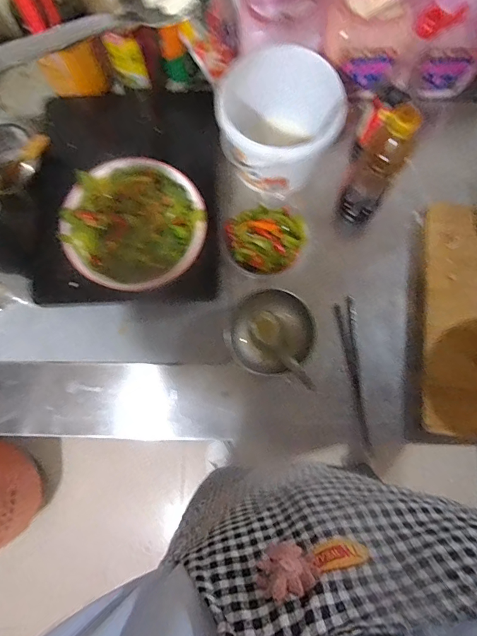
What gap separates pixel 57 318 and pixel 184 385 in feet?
0.724

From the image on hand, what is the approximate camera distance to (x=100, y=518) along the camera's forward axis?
1.287 m

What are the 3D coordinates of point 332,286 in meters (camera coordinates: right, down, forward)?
(0.152, -0.050, 0.642)

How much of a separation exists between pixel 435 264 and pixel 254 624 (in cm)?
57.2

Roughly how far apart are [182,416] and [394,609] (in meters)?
0.449

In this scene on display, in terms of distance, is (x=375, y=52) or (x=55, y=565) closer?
(x=375, y=52)

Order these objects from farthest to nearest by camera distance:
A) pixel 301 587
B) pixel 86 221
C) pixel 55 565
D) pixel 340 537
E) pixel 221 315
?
1. pixel 55 565
2. pixel 221 315
3. pixel 86 221
4. pixel 340 537
5. pixel 301 587

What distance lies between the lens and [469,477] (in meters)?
1.265

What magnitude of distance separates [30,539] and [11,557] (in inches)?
2.72

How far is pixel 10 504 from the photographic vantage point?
1.052m

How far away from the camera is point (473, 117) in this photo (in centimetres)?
73.7

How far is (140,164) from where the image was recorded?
573 mm

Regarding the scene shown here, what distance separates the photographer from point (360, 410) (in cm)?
60.5

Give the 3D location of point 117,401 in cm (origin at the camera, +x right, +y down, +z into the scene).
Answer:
(-19.0, 13.1, 62.2)

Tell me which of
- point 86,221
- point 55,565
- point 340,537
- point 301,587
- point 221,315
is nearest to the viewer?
point 301,587

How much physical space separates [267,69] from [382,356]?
45.7 cm

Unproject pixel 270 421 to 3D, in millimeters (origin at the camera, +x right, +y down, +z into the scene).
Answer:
(50, 158, 611)

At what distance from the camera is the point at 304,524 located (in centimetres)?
27.1

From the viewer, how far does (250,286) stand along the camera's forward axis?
619 mm

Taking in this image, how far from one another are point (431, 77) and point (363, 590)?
2.408ft

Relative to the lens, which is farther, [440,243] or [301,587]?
[440,243]

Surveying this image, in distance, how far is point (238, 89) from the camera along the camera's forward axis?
0.599 meters
